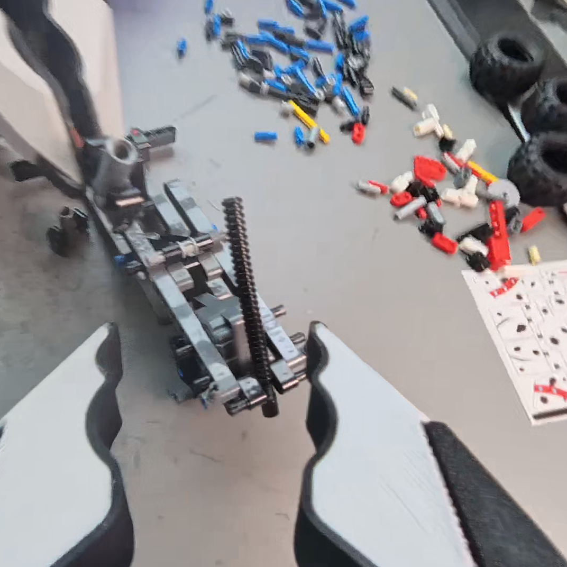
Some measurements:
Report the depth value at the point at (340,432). It's roughly 0.088 m from the lens.
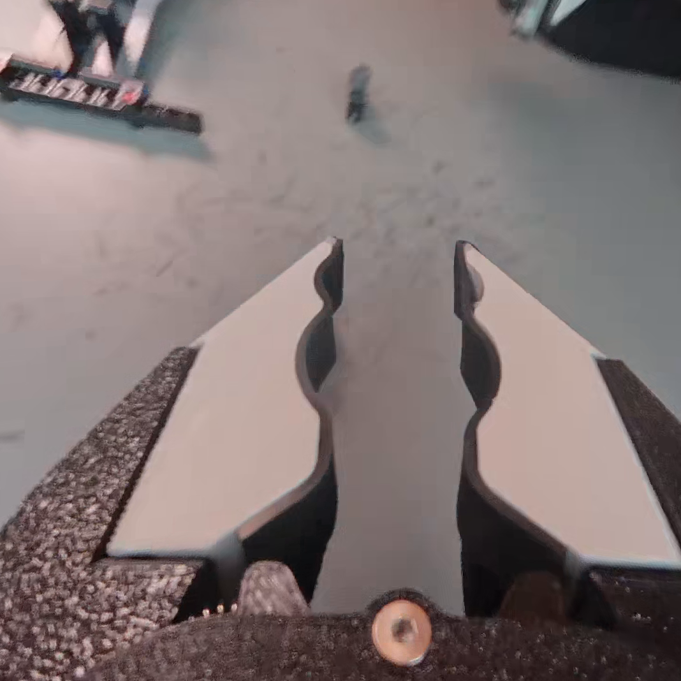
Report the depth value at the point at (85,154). It's roughly 0.216 m from the lens.
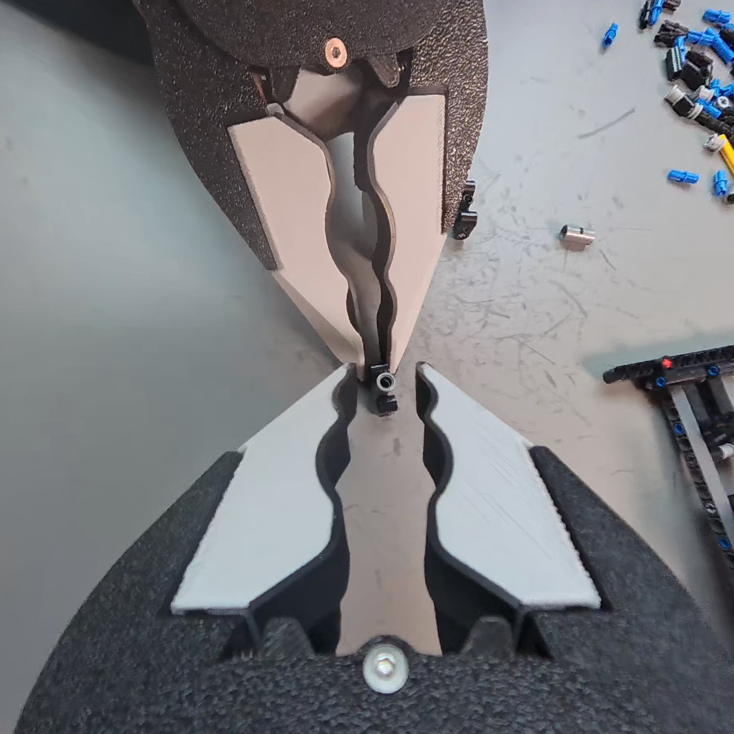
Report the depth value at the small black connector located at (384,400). It's roughly 0.173 m from the lens.
